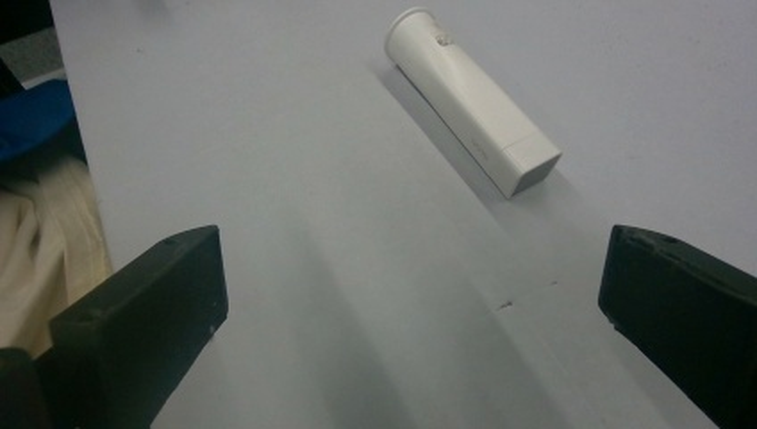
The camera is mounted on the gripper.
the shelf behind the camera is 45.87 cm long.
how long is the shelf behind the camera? 45.87 cm
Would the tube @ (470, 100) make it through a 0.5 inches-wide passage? no
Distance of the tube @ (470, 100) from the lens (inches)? 5.8 inches
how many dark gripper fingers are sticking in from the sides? two
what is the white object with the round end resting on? it's lying on the pale table top.
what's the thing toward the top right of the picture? a white tube-like object
